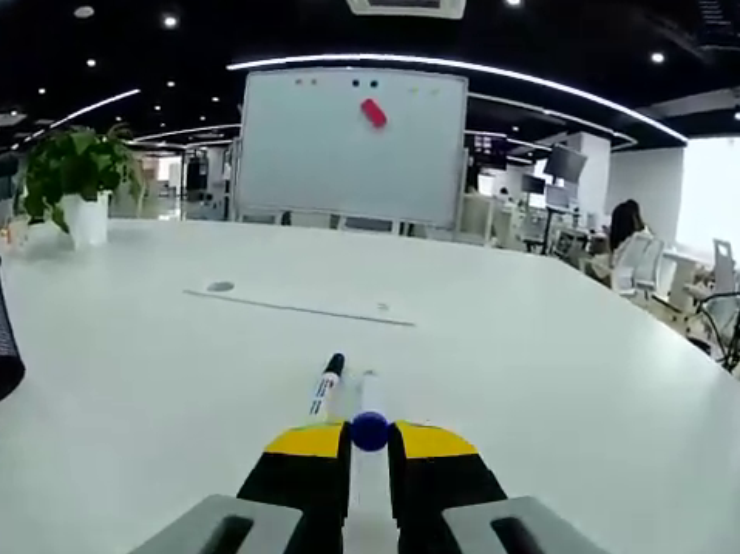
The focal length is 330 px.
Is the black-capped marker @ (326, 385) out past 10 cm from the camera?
Yes.
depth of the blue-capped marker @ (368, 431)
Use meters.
0.109 m.
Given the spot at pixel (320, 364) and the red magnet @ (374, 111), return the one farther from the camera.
The red magnet @ (374, 111).
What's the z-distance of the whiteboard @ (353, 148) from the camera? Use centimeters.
117.5 cm.
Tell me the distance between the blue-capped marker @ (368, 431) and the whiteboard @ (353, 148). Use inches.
47.2 in.
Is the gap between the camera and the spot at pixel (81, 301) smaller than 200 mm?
No.
